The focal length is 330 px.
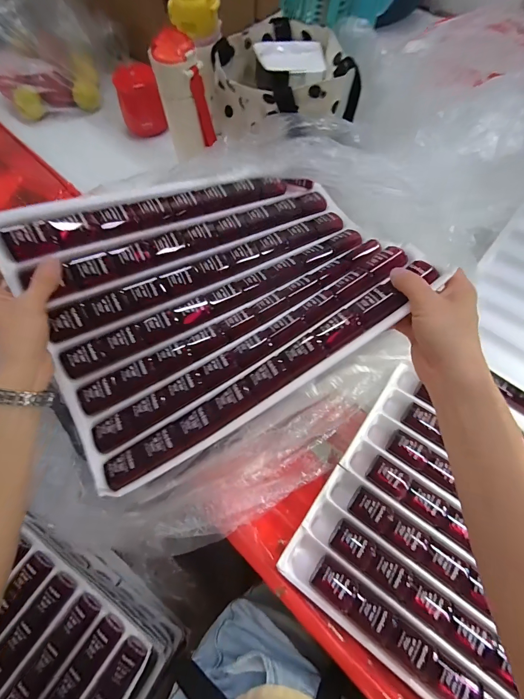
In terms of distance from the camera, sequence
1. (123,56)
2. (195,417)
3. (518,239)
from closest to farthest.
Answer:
(195,417), (518,239), (123,56)

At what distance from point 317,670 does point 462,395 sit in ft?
1.15

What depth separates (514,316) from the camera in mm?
483

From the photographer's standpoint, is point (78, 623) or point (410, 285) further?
point (78, 623)

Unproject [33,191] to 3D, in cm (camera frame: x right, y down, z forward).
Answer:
(-47.1, -32.5, 68.2)

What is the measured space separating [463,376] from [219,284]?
0.852 ft

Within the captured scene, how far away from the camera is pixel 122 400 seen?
13.44 inches

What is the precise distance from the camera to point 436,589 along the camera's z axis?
34.0 cm

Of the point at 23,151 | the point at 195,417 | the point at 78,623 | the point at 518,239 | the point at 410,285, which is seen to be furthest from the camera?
the point at 23,151

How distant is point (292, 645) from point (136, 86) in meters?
0.92

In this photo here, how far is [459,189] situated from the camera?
1.503 feet

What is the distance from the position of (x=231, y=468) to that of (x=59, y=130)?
2.491 feet

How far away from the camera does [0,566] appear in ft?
0.93

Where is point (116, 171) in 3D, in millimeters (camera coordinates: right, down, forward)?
(-289, -354, 661)

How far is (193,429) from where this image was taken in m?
0.32

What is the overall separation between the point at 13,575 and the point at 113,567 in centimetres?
19.2

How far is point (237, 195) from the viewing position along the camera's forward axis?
0.42m

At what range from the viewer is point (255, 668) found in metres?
0.35

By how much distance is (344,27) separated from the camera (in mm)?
456

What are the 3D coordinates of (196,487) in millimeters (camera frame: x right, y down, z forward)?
(-71, 150, 360)

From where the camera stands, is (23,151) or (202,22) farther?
(23,151)

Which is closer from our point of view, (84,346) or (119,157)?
(84,346)

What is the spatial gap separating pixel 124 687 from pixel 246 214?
0.59 meters
